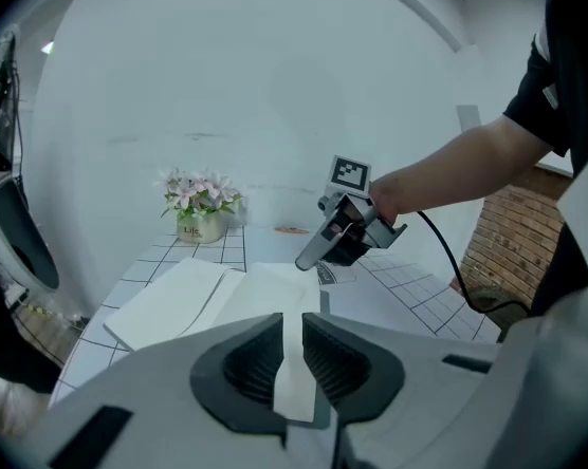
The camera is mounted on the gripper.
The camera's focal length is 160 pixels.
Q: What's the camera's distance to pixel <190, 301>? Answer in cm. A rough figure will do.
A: 22
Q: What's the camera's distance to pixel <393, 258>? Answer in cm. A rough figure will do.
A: 48
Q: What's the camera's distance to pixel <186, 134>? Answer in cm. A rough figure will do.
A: 40
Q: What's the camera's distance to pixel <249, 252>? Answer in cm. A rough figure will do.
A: 39
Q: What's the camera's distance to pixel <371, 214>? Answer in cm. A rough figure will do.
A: 22
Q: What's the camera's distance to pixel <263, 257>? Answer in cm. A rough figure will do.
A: 38
